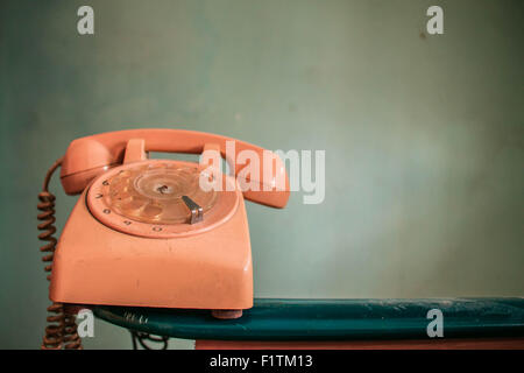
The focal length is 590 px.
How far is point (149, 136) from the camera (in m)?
0.670
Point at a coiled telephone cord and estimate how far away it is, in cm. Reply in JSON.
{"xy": [58, 316], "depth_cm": 61.9}
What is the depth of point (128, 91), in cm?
82.9
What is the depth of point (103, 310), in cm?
48.5
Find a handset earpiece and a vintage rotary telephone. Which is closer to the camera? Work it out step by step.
Handset earpiece: pixel (86, 163), depth: about 63.8 cm
Vintage rotary telephone: pixel (153, 227), depth: about 50.7 cm
Comparison: 50.7 < 63.8
Closer to the camera: vintage rotary telephone
